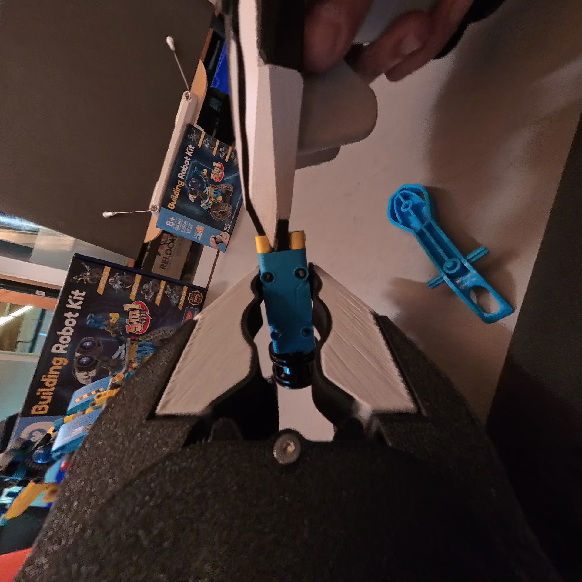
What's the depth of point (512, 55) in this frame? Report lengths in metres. Point (512, 55) sits about 0.130 metres away.
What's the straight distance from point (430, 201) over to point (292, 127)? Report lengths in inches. My estimate is 3.6 inches.
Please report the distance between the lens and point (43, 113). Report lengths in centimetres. Around 39.6 centimetres.
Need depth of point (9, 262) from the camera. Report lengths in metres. Somewhere near 2.776 metres.
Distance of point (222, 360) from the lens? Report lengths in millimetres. Somewhere near 76 millimetres.
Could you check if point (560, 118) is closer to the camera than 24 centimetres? Yes
